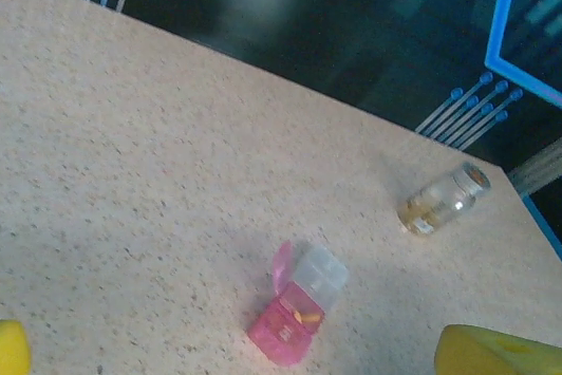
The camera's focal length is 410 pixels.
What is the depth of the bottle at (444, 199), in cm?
46.0
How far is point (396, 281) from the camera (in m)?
0.43
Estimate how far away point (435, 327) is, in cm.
41.4
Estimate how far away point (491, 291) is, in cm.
50.5
